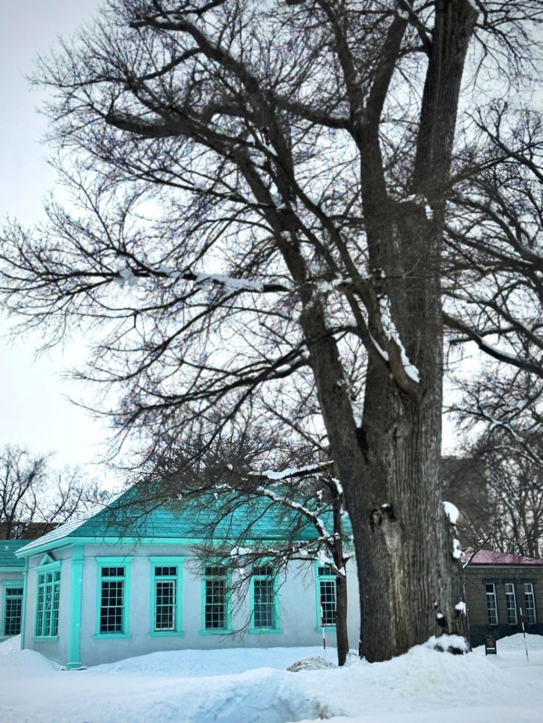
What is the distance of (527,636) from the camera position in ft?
109

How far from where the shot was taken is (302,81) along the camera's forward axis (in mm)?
8586

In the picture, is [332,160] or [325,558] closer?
[332,160]

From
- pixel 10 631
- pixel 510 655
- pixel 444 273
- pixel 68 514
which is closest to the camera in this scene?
pixel 444 273

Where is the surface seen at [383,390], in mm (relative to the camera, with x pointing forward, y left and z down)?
(9656, -1391, 362)

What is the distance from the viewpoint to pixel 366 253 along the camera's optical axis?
8.80 metres

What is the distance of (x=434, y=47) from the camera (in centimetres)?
1079

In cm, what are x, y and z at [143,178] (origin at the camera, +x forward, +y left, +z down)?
(935, 154, -220)

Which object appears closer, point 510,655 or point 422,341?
point 422,341

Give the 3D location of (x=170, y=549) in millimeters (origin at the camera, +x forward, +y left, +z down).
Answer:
(24109, 3128, 5812)

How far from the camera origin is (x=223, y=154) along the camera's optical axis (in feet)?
29.4

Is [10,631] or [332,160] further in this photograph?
[10,631]

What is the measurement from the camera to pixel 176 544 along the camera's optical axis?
2406 centimetres

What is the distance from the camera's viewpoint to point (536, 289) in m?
11.2

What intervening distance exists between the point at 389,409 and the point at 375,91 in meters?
4.17

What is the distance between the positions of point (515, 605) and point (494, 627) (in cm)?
163

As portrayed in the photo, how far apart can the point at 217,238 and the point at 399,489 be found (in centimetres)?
385

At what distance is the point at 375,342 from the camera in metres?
9.05

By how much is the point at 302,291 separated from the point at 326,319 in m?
0.78

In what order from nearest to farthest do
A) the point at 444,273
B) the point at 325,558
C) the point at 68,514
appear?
the point at 444,273, the point at 325,558, the point at 68,514

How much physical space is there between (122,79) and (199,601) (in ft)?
60.1

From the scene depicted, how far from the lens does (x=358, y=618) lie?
86.5 feet

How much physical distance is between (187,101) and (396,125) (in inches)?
128
